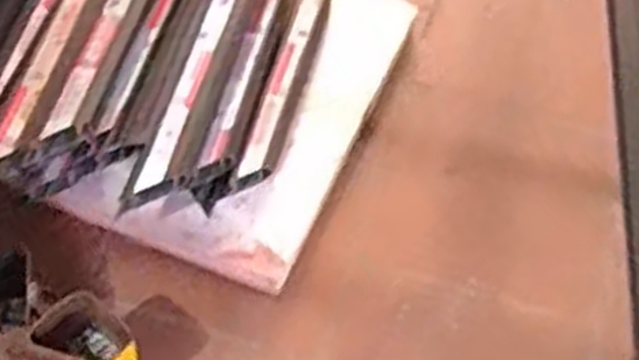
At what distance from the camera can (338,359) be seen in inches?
62.04

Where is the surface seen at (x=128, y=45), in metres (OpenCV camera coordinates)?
(-0.312, -0.220, 1.654)

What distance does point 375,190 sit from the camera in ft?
5.72

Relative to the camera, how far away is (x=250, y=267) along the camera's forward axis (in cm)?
162.6

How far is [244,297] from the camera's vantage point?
5.305 ft

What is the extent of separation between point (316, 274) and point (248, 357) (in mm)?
185

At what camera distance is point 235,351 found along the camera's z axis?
1560 millimetres

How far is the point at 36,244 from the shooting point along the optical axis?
5.198ft

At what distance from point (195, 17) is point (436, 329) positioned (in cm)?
64.8

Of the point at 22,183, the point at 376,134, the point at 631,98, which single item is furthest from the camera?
the point at 376,134

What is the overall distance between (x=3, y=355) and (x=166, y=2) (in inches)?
46.74

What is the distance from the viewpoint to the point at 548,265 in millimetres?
1634

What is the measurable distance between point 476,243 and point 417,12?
1.683 ft

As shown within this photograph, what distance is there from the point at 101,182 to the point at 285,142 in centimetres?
31.0

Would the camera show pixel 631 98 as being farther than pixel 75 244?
No

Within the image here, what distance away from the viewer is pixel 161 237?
1620 millimetres

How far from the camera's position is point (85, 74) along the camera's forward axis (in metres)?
1.62

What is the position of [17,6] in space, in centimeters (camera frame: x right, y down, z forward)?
(-23.9, -13.8, 79.1)

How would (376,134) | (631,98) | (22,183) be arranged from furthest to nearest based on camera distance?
1. (376,134)
2. (22,183)
3. (631,98)

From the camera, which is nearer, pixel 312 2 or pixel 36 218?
pixel 36 218

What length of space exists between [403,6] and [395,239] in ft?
1.66

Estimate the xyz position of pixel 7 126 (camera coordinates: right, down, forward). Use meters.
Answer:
(-0.500, -0.087, 1.598)
